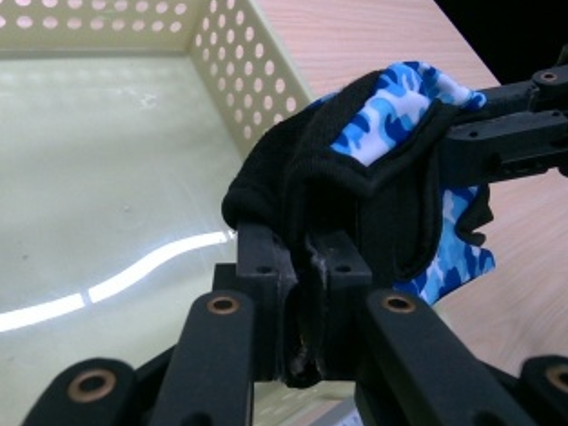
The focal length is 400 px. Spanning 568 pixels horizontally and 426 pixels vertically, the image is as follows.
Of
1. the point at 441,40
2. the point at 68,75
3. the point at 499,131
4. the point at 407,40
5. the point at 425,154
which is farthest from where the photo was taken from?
the point at 441,40

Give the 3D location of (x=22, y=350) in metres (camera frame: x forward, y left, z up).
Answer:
(0.175, 0.123, -0.065)

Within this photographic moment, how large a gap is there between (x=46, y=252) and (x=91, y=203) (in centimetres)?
3.8

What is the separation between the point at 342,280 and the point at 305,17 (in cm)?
42.9

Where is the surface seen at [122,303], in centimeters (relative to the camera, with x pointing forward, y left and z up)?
(20.7, 8.8, -4.9)

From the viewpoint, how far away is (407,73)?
115 millimetres

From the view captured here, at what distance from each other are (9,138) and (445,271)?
9.40 inches

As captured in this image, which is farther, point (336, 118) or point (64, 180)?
point (64, 180)

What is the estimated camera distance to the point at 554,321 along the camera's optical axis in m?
0.39

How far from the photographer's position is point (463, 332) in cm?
32.5

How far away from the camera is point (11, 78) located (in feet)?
0.77

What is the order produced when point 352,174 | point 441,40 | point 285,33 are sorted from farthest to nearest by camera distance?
point 441,40, point 285,33, point 352,174

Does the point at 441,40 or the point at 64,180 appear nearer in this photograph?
the point at 64,180

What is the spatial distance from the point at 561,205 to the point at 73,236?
538 millimetres

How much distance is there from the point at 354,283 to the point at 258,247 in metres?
0.02

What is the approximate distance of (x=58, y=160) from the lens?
22.6cm

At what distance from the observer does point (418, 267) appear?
0.12 m

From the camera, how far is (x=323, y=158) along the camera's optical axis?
9.4 centimetres

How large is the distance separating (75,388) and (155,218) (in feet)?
0.64

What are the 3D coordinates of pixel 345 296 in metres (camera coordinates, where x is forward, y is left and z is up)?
(0.078, -0.012, -0.016)

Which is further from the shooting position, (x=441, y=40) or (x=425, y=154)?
(x=441, y=40)

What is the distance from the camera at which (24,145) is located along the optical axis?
21.9 cm

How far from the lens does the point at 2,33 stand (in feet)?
0.76
